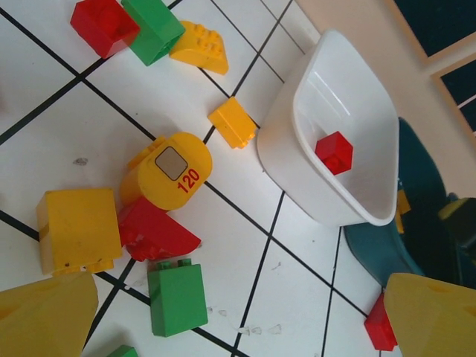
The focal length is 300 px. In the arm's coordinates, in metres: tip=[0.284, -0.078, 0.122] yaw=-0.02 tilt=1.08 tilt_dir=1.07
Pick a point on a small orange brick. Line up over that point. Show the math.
Small orange brick: pixel (233, 123)
Spot straight below the gripper: (113, 299)
Offset right in the picture ≈ 0.075 m
Offset up in the picture ≈ 0.152 m
Picture right, in the arm's axes = (cos(yaw), sin(yaw)) = (cos(-0.02), sin(-0.02)) = (1.000, -0.020)
Picture up, in the arm's axes = (-sin(yaw), cos(yaw)) = (0.020, 1.000)
Move = offset right × picture right + offset up × picture up = 0.075 × (1.000, -0.020) + 0.152 × (0.020, 1.000) = (0.078, 0.150) m
Target = tip + move = (0.284, -0.078) + (0.078, 0.150) = (0.362, 0.072) m
Distance to move = √(0.078² + 0.150²) = 0.169 m
Lined up before the move (within 0.02 m)? 0.169 ≥ 0.02, so no
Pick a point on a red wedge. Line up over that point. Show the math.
Red wedge: pixel (156, 234)
Spot straight below the gripper: (113, 299)
Offset right in the picture ≈ 0.008 m
Offset up in the picture ≈ 0.035 m
Picture right, in the arm's axes = (cos(yaw), sin(yaw)) = (cos(-0.02), sin(-0.02)) = (1.000, -0.020)
Picture up, in the arm's axes = (-sin(yaw), cos(yaw)) = (0.020, 1.000)
Move = offset right × picture right + offset up × picture up = 0.008 × (1.000, -0.020) + 0.035 × (0.020, 1.000) = (0.009, 0.035) m
Target = tip + move = (0.284, -0.078) + (0.009, 0.035) = (0.293, -0.043) m
Distance to move = √(0.009² + 0.035²) = 0.036 m
Lined up before the move (within 0.02 m)? 0.036 ≥ 0.02, so no
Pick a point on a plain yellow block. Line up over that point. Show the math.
Plain yellow block: pixel (78, 230)
Spot straight below the gripper: (113, 299)
Offset right in the picture ≈ -0.034 m
Offset up in the picture ≈ 0.029 m
Picture right, in the arm's axes = (cos(yaw), sin(yaw)) = (cos(-0.02), sin(-0.02)) = (1.000, -0.020)
Picture up, in the arm's axes = (-sin(yaw), cos(yaw)) = (0.020, 1.000)
Move = offset right × picture right + offset up × picture up = -0.034 × (1.000, -0.020) + 0.029 × (0.020, 1.000) = (-0.033, 0.030) m
Target = tip + move = (0.284, -0.078) + (-0.033, 0.030) = (0.251, -0.048) m
Distance to move = √((-0.033)² + 0.030²) = 0.045 m
Lined up before the move (within 0.02 m)? 0.045 ≥ 0.02, so no
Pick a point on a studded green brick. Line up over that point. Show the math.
Studded green brick: pixel (177, 297)
Spot straight below the gripper: (113, 299)
Offset right in the picture ≈ 0.034 m
Offset up in the picture ≈ 0.003 m
Picture right, in the arm's axes = (cos(yaw), sin(yaw)) = (cos(-0.02), sin(-0.02)) = (1.000, -0.020)
Picture up, in the arm's axes = (-sin(yaw), cos(yaw)) = (0.020, 1.000)
Move = offset right × picture right + offset up × picture up = 0.034 × (1.000, -0.020) + 0.003 × (0.020, 1.000) = (0.034, 0.002) m
Target = tip + move = (0.284, -0.078) + (0.034, 0.002) = (0.318, -0.076) m
Distance to move = √(0.034² + 0.002²) = 0.034 m
Lined up before the move (within 0.02 m)? 0.034 ≥ 0.02, so no
